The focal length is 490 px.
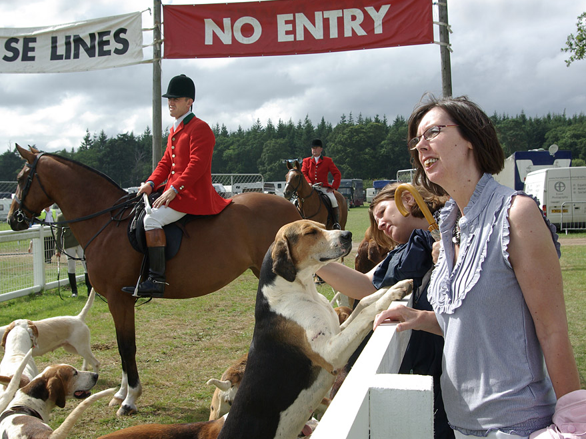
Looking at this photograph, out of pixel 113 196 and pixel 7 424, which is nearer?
pixel 7 424

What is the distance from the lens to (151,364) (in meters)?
6.06

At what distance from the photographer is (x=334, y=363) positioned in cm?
264

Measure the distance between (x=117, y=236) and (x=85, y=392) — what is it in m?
1.77

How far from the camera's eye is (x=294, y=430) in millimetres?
2628

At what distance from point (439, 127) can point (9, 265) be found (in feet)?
36.8

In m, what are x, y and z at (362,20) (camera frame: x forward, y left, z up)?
(8.27, -1.17, 3.36)

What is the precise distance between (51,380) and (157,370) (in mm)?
1953

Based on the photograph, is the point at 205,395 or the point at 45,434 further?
the point at 205,395

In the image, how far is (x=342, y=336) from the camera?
8.67ft

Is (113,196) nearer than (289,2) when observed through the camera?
Yes

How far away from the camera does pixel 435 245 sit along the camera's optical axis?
227 centimetres

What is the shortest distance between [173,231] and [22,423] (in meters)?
2.58

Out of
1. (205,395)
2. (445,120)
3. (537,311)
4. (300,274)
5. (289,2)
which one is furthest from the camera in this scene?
(289,2)

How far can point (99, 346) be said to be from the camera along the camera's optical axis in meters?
6.81

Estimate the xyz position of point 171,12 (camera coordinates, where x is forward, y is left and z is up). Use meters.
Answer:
(8.77, 2.18, 3.72)

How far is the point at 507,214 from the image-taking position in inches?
58.7

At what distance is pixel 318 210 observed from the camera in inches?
501

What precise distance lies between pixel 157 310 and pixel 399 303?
750cm

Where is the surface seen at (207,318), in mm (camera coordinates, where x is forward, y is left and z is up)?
(8394, 1464, -1694)

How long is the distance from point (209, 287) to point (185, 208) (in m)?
0.97

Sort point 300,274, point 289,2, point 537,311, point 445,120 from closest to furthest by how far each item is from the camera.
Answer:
point 537,311 → point 445,120 → point 300,274 → point 289,2

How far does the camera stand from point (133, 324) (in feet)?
17.4
